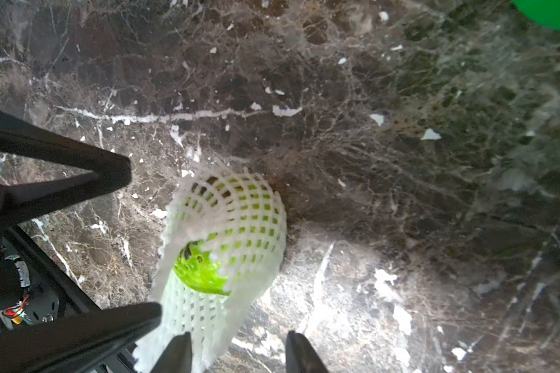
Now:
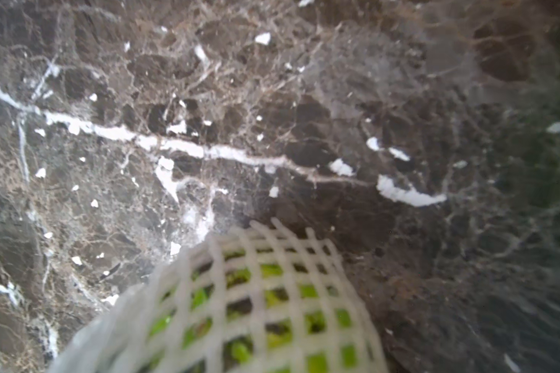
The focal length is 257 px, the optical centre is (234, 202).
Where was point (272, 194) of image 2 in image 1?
[227, 129]
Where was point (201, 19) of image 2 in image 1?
[183, 47]
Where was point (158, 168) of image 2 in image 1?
[171, 132]
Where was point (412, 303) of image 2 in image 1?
[295, 166]
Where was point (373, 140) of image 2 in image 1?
[267, 88]
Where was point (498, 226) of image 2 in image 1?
[326, 115]
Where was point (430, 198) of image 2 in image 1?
[295, 110]
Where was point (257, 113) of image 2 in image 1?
[215, 89]
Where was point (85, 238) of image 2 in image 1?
[138, 181]
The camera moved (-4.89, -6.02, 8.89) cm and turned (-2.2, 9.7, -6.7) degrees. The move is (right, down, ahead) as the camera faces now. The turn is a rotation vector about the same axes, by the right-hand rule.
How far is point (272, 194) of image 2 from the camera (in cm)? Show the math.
Match in image 1: (227, 129)
Lens distortion: small
Corrected for the turn = (227, 129) rotated by (2.2, -9.7, 6.7) degrees = (192, 114)
Parallax in x = 192 - 272 = -80 px
Pixels from centre = 192 - 234 = -42 px
Depth = (focal length × move right - pixels from centre × move ahead) / parallax = (257 × (-4.89) - (-42) × 8.89) / (-80) = (-1256.73 - (-373.38)) / (-80) = -883.35 / (-80) = 11.0 cm
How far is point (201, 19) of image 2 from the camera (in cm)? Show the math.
Match in image 1: (183, 47)
Lens distortion: small, but non-square pixels can throw off triangulation
Estimated depth ≈ 11.6 cm
